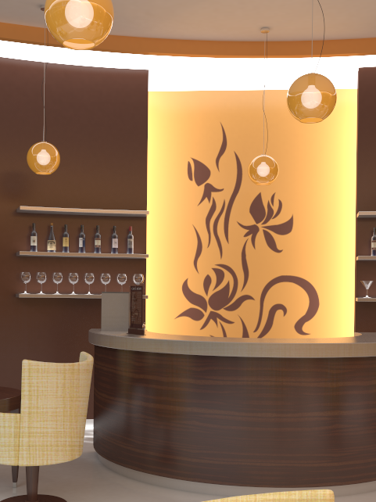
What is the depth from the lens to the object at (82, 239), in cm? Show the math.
Edge pixels: (82, 224), (82, 253)
True size across the view ≈ 29.2 cm
Size in the image = 253 - 224 = 29 px
Focal length ≈ 690 px
Distance from the camera = focal length × true size / size in the image = 690 × 29.2 / 29 = 694.8 cm
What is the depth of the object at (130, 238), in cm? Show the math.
Edge pixels: (130, 226), (130, 254)
True size across the view ≈ 29.0 cm
Size in the image = 254 - 226 = 28 px
Distance from the camera = focal length × true size / size in the image = 690 × 29.0 / 28 = 714.6 cm
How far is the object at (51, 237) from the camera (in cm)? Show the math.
Edge pixels: (52, 223), (51, 252)
True size across the view ≈ 30.0 cm
Size in the image = √((52 - 51)² + (252 - 223)²) = 29 px
Distance from the camera = focal length × true size / size in the image = 690 × 30.0 / 29 = 713.8 cm
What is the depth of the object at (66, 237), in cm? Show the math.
Edge pixels: (65, 224), (65, 253)
True size across the view ≈ 29.6 cm
Size in the image = 253 - 224 = 29 px
Distance from the camera = focal length × true size / size in the image = 690 × 29.6 / 29 = 704.3 cm
